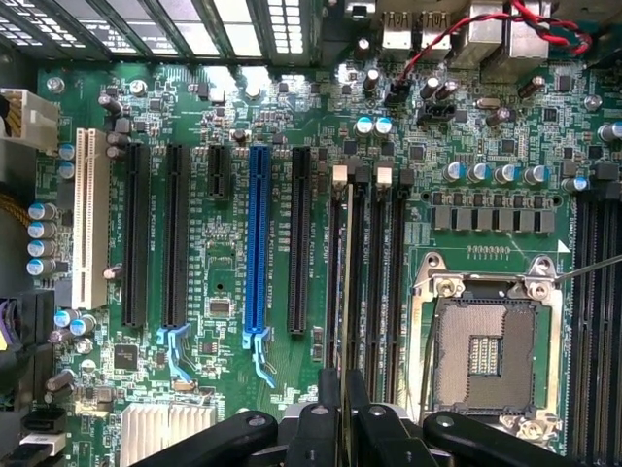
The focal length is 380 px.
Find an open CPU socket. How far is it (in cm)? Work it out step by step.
Pixel: (483, 346)
Endpoints: (409, 345), (561, 350)
Size in pixels = sqrt((561 - 409)**2 + (350 - 345)**2) = 152 px
Physical size ~ 7.8 cm
Depth = focal length * physical size / size in pixels = 380 * 7.8 / 152 = 19.5 cm
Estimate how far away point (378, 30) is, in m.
0.184
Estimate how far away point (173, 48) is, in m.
0.179
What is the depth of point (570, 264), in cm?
19.3
